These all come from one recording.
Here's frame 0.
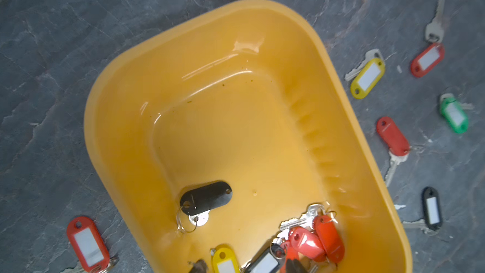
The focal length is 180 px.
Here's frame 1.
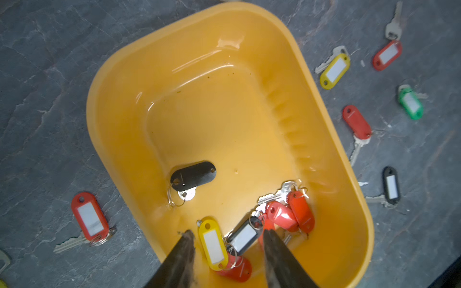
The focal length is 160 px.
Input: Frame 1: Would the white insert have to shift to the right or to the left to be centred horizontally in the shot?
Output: Right
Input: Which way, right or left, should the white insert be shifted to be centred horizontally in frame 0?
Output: Right
